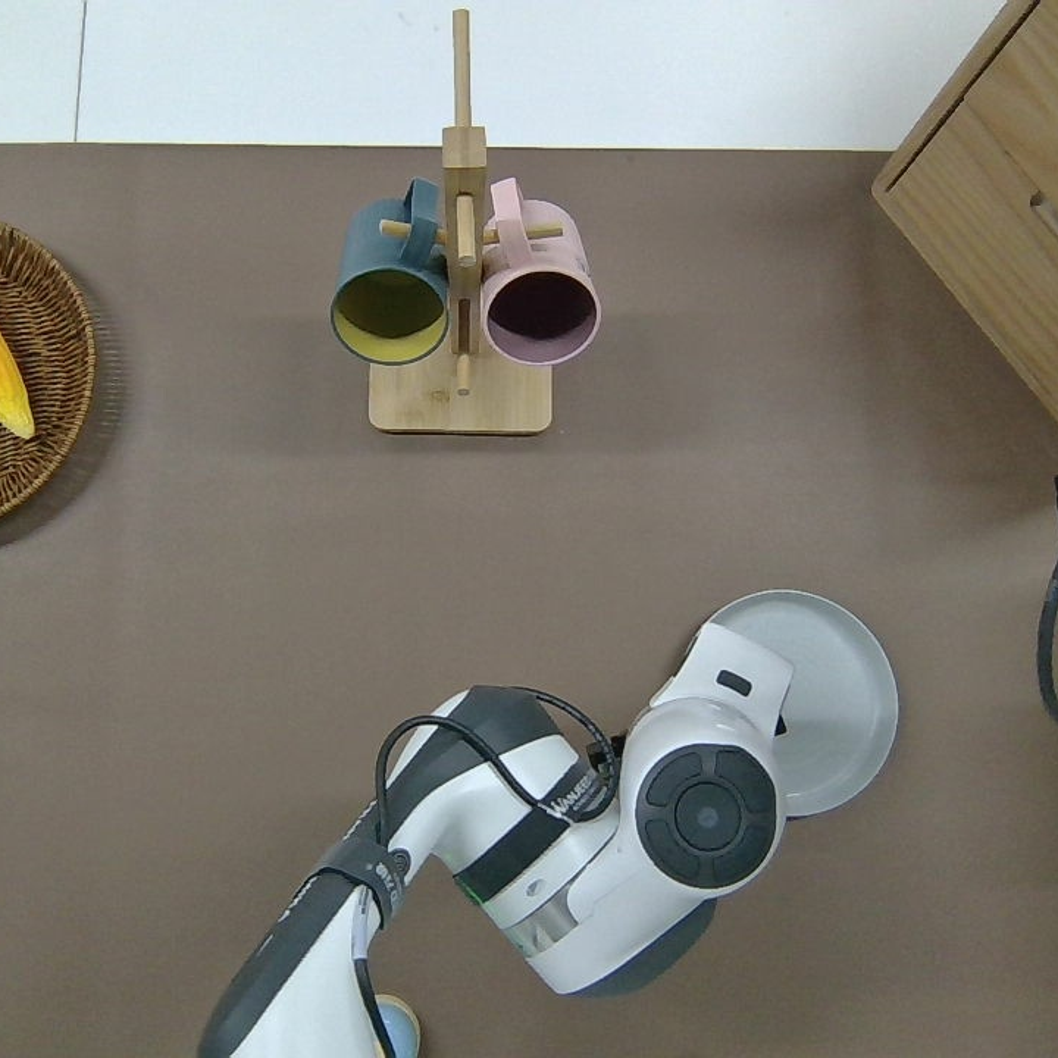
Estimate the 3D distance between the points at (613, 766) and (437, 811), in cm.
24.9
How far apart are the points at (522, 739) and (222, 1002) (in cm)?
19.5
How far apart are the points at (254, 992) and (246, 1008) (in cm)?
0.7
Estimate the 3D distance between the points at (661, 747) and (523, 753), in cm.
7.9
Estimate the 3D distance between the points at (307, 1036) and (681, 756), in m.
0.21
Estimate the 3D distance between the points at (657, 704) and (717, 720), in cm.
11.3
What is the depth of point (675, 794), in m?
0.49
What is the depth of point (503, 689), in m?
0.57
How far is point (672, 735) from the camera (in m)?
0.51
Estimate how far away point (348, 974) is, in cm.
44.4
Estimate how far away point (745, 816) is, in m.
0.49
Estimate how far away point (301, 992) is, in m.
0.43
